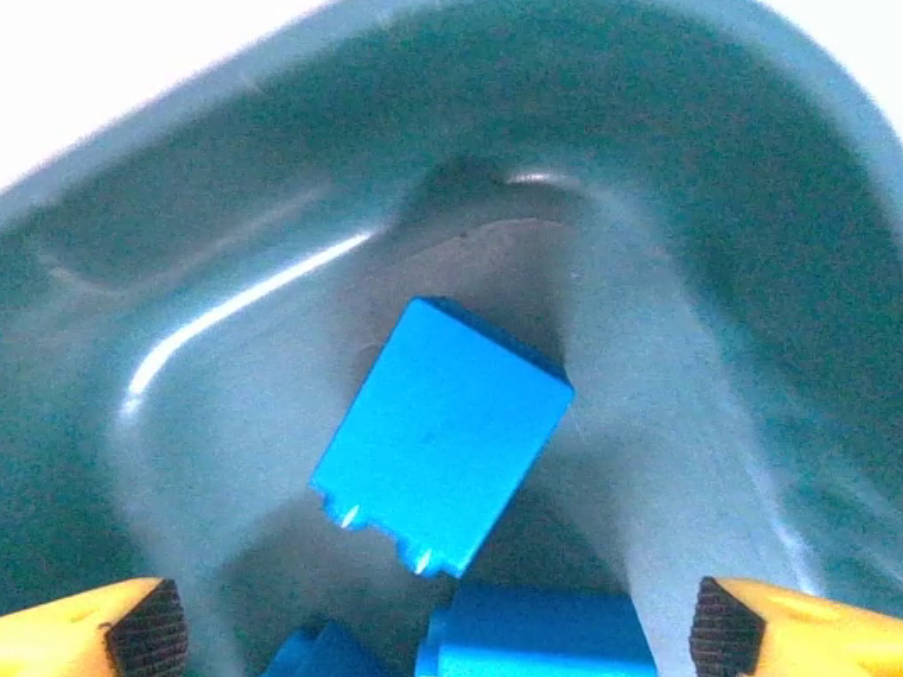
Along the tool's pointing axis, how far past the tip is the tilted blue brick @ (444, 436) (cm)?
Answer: Along the tool axis, the tilted blue brick @ (444, 436) sits beyond the tool tip by 2.9 cm.
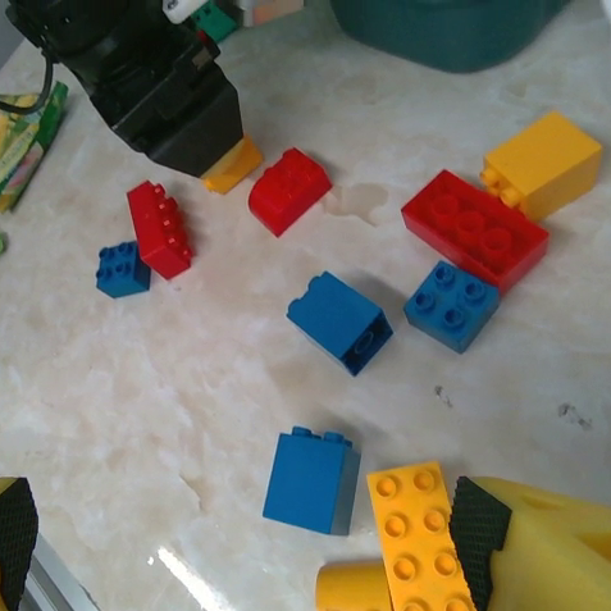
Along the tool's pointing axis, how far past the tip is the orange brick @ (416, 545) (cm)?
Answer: Along the tool axis, the orange brick @ (416, 545) sits beyond the tool tip by 7.4 cm.
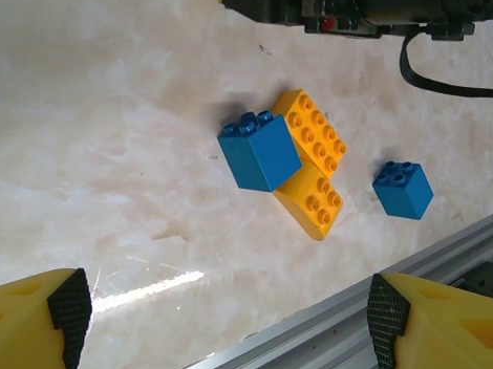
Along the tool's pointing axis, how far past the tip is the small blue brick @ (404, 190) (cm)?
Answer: Along the tool axis, the small blue brick @ (404, 190) sits beyond the tool tip by 22.2 cm.
